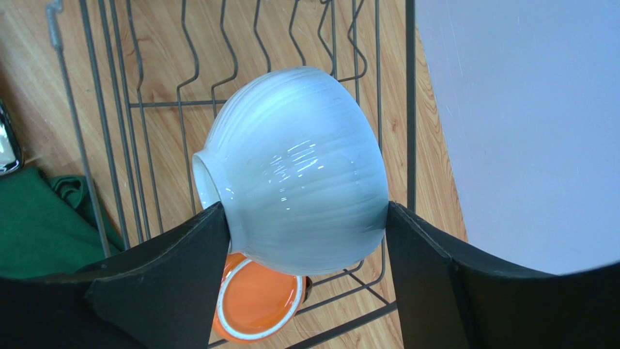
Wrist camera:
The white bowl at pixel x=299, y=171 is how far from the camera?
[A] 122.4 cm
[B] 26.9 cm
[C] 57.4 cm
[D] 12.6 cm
[D]

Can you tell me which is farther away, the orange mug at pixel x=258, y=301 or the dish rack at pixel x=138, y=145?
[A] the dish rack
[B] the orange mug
[A]

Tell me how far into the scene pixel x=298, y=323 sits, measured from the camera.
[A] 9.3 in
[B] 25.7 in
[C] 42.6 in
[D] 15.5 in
[D]

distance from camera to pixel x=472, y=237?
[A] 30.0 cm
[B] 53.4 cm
[B]

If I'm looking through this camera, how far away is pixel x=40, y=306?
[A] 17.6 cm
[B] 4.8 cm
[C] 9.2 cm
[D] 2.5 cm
[B]

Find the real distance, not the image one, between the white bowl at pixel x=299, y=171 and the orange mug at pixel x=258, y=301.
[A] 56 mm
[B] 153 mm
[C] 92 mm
[B]

